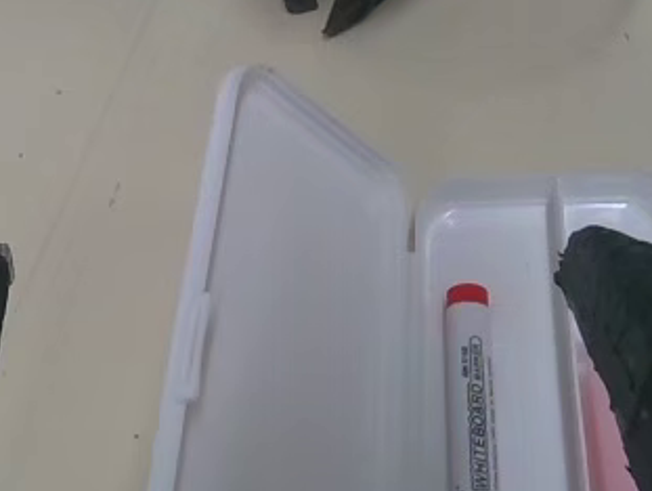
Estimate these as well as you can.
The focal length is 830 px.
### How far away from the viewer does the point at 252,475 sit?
around 203 mm

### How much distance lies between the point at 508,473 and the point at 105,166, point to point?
around 201 mm

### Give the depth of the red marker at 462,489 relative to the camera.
around 246 mm

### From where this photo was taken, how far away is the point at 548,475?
around 253 mm

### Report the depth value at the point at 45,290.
around 322 mm

